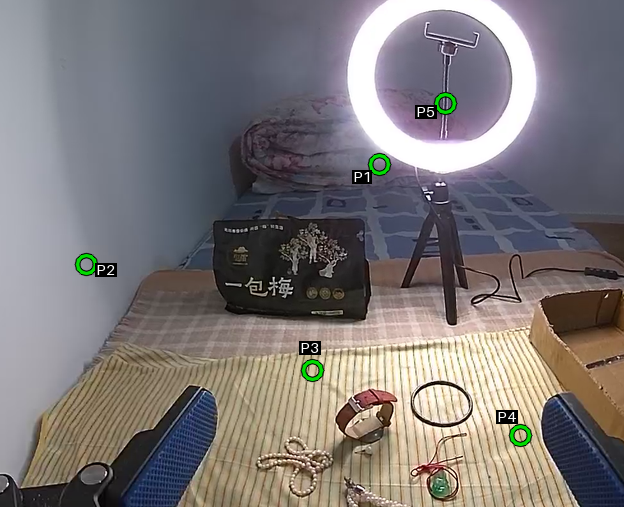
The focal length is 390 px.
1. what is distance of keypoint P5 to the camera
480 millimeters
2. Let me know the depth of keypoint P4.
330 millimeters
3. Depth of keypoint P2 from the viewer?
545 millimeters
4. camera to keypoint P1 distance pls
1273 millimeters
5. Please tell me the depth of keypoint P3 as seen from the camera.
471 millimeters
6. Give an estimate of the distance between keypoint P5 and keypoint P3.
388 millimeters
